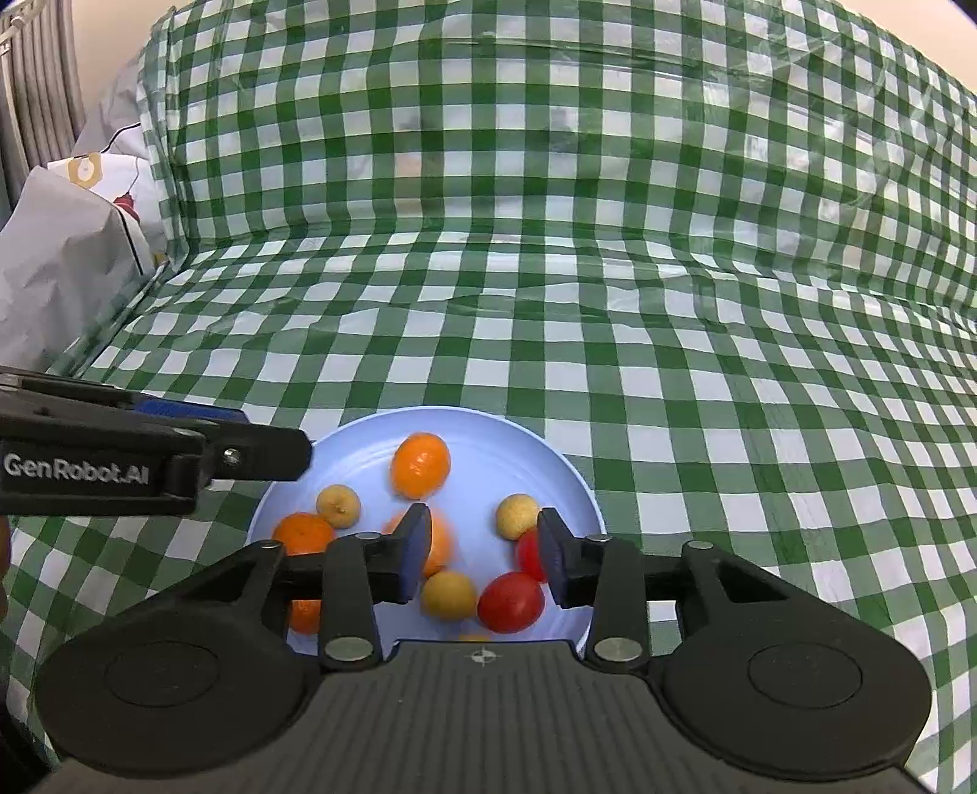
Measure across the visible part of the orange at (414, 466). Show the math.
Actual size ~ 3.5 cm
Edges: (391, 466), (450, 466)
Size in the image = 450 - 391 = 59 px
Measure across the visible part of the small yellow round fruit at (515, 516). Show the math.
Actual size ~ 2.7 cm
Edges: (499, 533), (533, 499)
Size in the image = sqrt((533 - 499)**2 + (533 - 499)**2) = 48 px
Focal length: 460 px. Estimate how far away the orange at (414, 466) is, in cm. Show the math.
Depth = focal length * actual size / size in the image = 460 * 3.5 / 59 = 27.3 cm
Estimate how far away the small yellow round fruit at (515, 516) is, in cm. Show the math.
Depth = focal length * actual size / size in the image = 460 * 2.7 / 48 = 25.9 cm
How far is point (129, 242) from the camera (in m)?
0.435
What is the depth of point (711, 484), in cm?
28.9
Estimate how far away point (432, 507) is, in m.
0.273
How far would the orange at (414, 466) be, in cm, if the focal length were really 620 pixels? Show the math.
Depth = focal length * actual size / size in the image = 620 * 3.5 / 59 = 36.8 cm
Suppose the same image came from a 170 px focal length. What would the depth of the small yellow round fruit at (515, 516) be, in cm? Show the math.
Depth = focal length * actual size / size in the image = 170 * 2.7 / 48 = 9.6 cm
